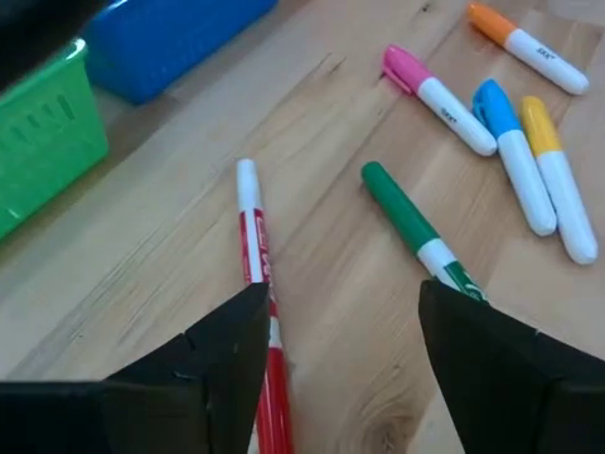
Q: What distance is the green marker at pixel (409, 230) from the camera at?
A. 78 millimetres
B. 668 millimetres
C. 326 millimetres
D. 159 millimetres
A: D
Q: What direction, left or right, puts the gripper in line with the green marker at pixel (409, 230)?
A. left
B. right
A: B
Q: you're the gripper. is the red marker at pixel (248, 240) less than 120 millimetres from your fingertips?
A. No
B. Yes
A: B
